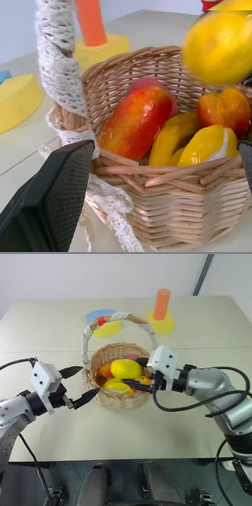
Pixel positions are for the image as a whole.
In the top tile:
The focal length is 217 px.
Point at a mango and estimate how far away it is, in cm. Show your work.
Location: (136, 122)
Edges: (117, 106), (157, 133)
Apparent size = √((157 − 117)² + (133 − 106)²) = 48 px
True size ≈ 5.0 cm
Distance = focal length × true size ÷ apparent size = 217 × 5.0 ÷ 48 = 22.6 cm
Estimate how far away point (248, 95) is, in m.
0.223
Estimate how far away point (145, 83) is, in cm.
26.3
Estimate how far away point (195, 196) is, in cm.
12.6
